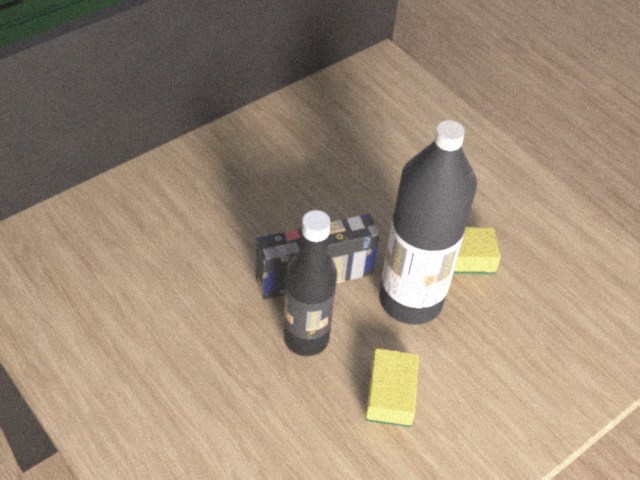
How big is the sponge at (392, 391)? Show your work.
Actual size: about 9.0 cm
Edge pixels: (389, 424), (397, 351)
Size in the image = sqrt((397 - 389)^2 + (424 - 351)^2) = 73 px
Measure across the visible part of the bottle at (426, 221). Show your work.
Actual size: about 8.4 cm
Edge pixels: (394, 212), (463, 232)
Size in the image = sqrt((463 - 394)^2 + (232 - 212)^2) = 72 px
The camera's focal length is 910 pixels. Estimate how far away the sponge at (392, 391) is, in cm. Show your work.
Depth = focal length * actual size / size in the image = 910 * 9.0 / 73 = 112.2 cm
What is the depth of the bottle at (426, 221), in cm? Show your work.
Depth = focal length * actual size / size in the image = 910 * 8.4 / 72 = 106.2 cm
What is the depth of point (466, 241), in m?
1.239
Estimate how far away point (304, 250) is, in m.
1.015
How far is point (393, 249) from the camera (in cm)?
111.0
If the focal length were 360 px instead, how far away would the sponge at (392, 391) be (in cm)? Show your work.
Depth = focal length * actual size / size in the image = 360 * 9.0 / 73 = 44.4 cm
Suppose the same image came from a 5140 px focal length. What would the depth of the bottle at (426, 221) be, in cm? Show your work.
Depth = focal length * actual size / size in the image = 5140 * 8.4 / 72 = 599.7 cm
